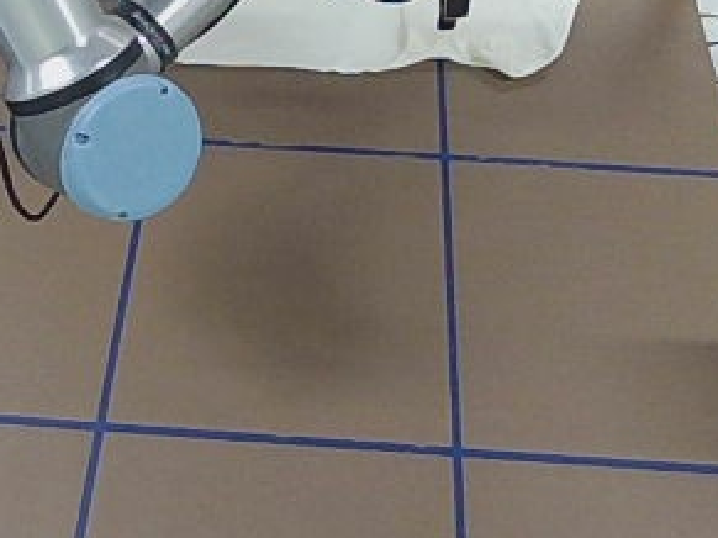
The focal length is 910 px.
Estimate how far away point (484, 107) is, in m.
1.284
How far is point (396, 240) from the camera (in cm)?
115.7
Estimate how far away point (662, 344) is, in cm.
108.0
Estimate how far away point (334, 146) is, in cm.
124.1
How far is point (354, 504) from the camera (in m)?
0.973
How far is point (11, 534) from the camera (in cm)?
95.3
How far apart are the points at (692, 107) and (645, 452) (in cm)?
52.0
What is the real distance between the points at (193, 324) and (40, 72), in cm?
49.2
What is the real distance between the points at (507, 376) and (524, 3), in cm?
61.1
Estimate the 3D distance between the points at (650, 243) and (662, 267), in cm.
3.7
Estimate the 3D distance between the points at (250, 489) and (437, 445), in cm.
21.2
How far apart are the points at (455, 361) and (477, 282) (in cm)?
11.1
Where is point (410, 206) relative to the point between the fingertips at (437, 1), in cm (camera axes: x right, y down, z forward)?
-2.4, 25.6, 6.5
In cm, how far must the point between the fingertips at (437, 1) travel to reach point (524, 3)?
32.8
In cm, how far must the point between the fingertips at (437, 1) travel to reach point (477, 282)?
35.1
